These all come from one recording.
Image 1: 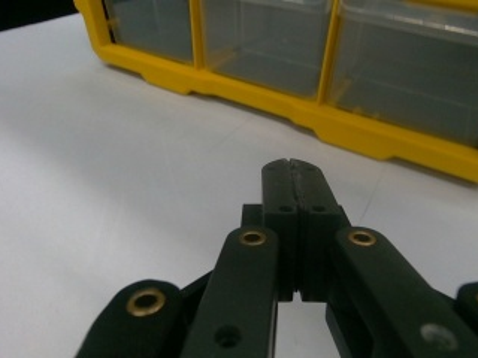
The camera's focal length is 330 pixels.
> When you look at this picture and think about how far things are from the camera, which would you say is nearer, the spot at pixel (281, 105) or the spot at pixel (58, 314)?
spot at pixel (58, 314)
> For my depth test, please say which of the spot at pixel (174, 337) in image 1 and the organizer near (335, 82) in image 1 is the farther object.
organizer near (335, 82) in image 1
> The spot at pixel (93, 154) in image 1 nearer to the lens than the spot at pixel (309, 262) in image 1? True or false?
False
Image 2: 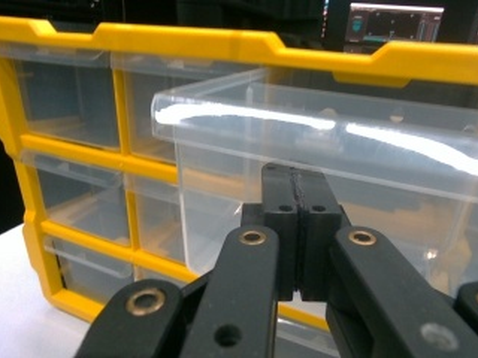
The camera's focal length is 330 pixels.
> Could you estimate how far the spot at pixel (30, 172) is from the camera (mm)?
335
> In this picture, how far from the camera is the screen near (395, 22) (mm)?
1265
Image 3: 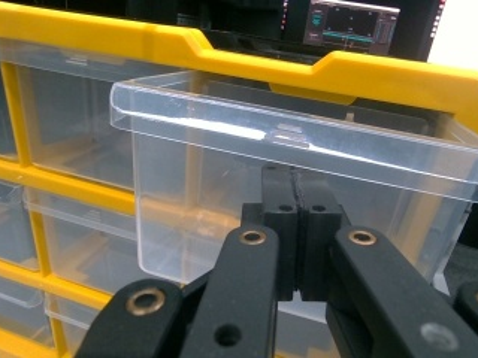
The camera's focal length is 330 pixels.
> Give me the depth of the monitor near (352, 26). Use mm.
1191
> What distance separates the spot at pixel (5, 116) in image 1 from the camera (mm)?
285
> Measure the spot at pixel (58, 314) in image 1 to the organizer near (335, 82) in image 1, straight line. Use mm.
216
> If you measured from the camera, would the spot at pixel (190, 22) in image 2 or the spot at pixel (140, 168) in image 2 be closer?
spot at pixel (140, 168) in image 2
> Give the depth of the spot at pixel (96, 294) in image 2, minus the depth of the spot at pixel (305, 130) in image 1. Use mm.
107
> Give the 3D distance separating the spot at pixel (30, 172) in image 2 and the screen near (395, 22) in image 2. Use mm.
1401
